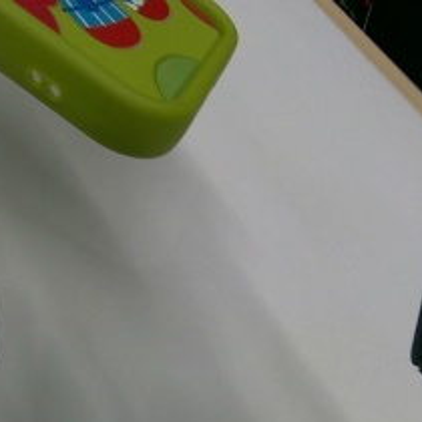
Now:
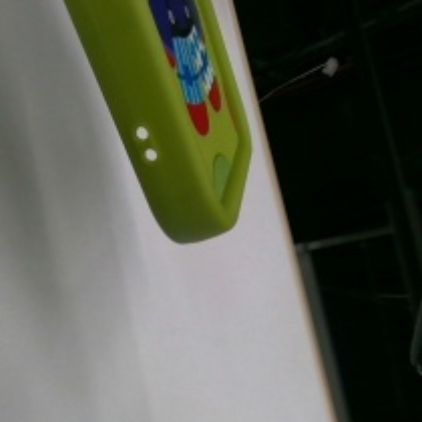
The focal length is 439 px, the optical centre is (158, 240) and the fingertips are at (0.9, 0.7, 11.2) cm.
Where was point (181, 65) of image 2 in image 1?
[72, 1]
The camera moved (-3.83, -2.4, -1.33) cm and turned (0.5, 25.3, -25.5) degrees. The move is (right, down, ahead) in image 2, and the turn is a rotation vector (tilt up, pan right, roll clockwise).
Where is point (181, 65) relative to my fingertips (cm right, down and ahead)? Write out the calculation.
Same point in image 1: (72, 1)
Lens distortion: small
Without the rotation = (72, 1) rotated by (-0.5, -25.3, 25.5) degrees = (-15, -89)
Parallax in x = -15 - 181 = -196 px
Pixels from centre = -15 - 158 = -173 px
Depth = (focal length * move right - pixels from centre * move ahead) / parallax = (439 * (-3.83) - (-173) * (-1.33)) / (-196) = (-1681.37 - 230.09) / (-196) = -1911.46 / (-196) = 9.8 cm
Right of the camera = (x - centre x) * depth / focal length = (181 - 158) * 9.8 / 439 = 0.5 cm
Down from the camera = (y - centre y) * depth / focal length = (65 - 240) * 9.8 / 439 = -3.9 cm
From the fingertips = (right, down, depth) - fingertips = (0.5, -3.9, 9.8) - (0.9, 0.7, 11.2) = (-0.4, -4.6, -1.4) cm
Would the fingertips close on that exact spot? no
